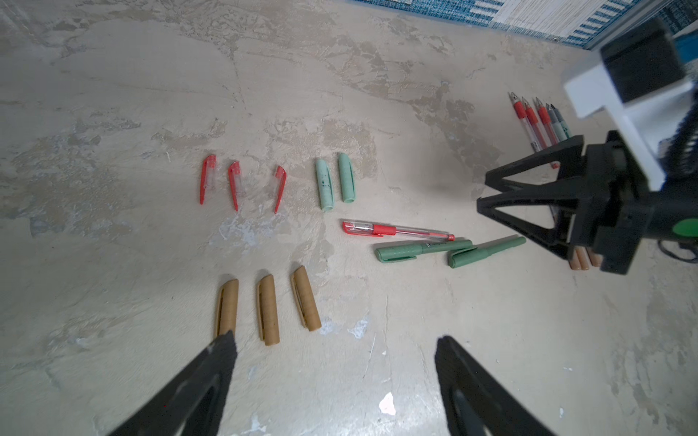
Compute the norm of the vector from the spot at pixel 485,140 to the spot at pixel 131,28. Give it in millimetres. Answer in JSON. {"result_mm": 507}
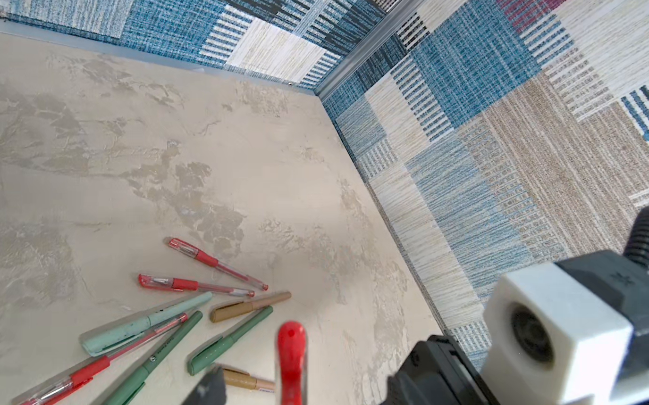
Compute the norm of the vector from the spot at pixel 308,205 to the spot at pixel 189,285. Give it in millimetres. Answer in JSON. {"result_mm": 306}
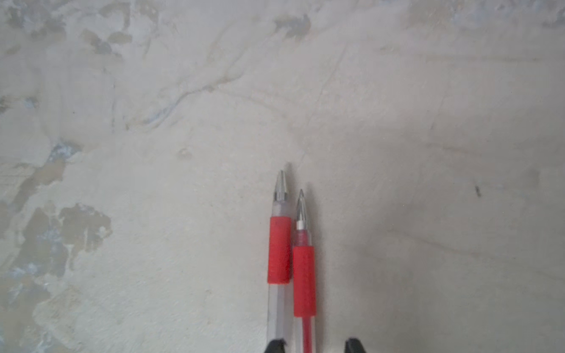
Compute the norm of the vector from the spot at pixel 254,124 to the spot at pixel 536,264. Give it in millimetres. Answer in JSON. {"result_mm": 149}
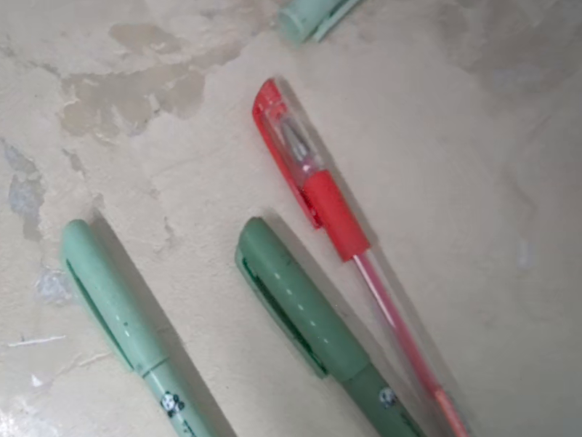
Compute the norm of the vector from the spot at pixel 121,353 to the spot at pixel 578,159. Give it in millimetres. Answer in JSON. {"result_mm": 164}
